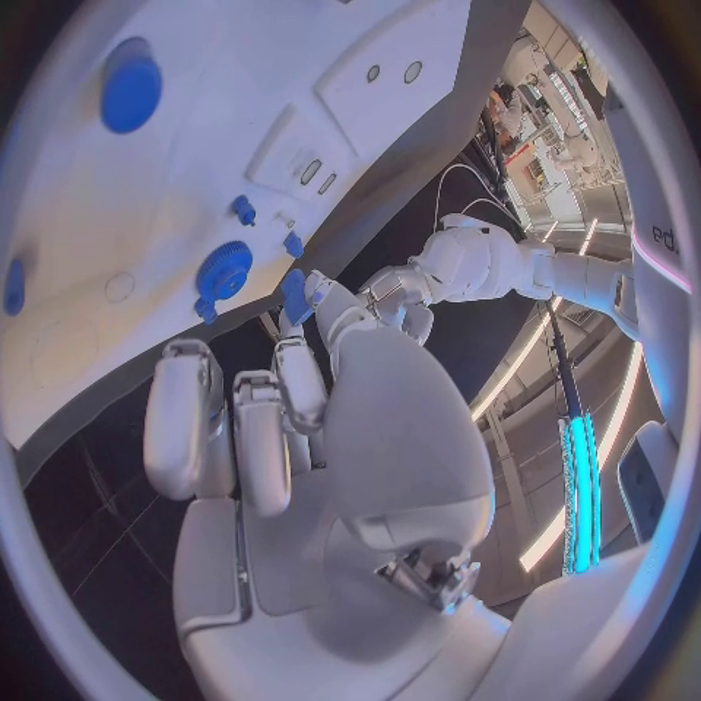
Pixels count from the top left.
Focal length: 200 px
> How far does the camera sit from the spot at pixel [440, 349]? Use a full sentence.
The distance between the lens and the spot at pixel [440, 349] is 112.6cm.
> How far does the camera sit from the spot at pixel [324, 149]? Use a full sentence.
The distance between the lens and the spot at pixel [324, 149] is 13.4cm.
> How far does the camera sit from the spot at pixel [202, 243]? Use a full sentence.
The distance between the lens and the spot at pixel [202, 243] is 12.2cm.
